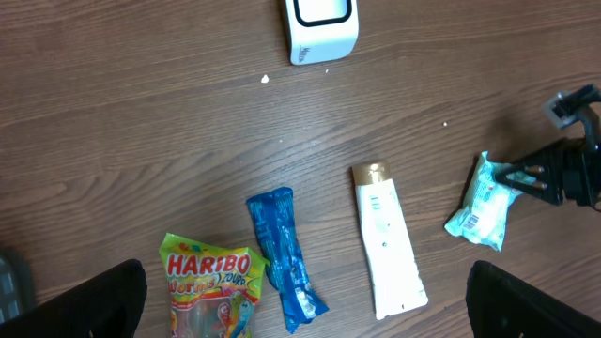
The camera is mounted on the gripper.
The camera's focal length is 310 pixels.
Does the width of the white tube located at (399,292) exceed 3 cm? yes
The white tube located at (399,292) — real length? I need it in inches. Probably 8.3 in.
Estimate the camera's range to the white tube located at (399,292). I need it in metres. The depth is 0.413 m.
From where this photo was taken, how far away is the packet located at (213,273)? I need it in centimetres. The camera is 36.3 cm from the packet located at (213,273).
